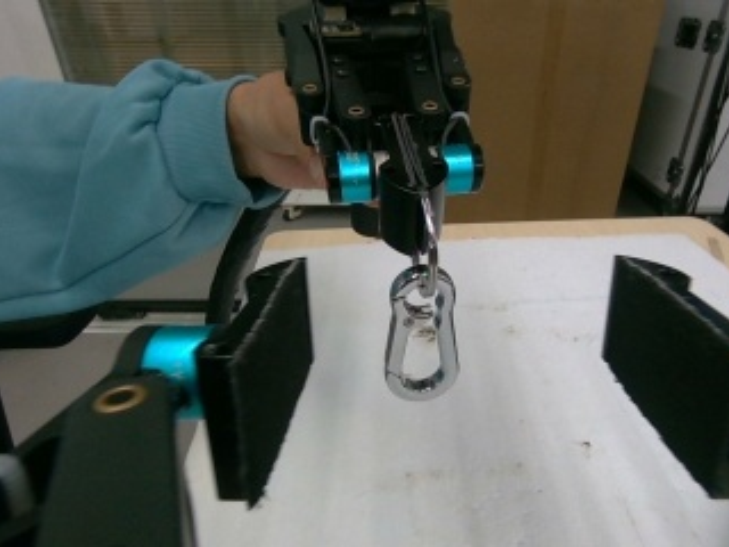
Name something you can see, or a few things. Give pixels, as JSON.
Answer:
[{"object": "silver snap hook", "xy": [420, 336]}]

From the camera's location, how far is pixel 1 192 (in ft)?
1.11

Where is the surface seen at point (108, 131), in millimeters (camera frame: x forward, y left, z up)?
(301, 148, 83)

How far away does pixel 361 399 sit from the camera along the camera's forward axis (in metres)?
0.36

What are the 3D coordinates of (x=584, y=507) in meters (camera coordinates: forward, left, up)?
(0.274, -0.127, -0.135)

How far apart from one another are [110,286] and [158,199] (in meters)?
0.09

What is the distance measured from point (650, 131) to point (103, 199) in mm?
2420

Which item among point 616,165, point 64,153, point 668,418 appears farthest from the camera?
point 616,165

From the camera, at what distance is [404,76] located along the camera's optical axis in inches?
7.47

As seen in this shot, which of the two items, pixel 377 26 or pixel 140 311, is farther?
pixel 140 311

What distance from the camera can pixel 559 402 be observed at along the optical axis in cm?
34.4

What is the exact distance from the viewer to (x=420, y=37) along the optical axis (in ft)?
0.64

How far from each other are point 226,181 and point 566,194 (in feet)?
6.32

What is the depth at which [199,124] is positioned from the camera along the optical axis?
28.9 cm

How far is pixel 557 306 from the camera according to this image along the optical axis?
0.45 meters

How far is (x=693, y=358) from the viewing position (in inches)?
2.80

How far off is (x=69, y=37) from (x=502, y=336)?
2.27 metres

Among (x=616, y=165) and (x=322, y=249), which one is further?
(x=616, y=165)
